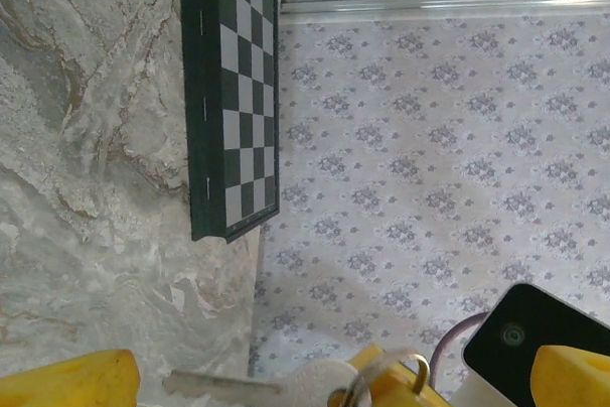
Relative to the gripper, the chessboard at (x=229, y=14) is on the left.
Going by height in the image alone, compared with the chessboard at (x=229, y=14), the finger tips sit lower.
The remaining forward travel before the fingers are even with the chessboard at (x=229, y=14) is 35.4 cm.
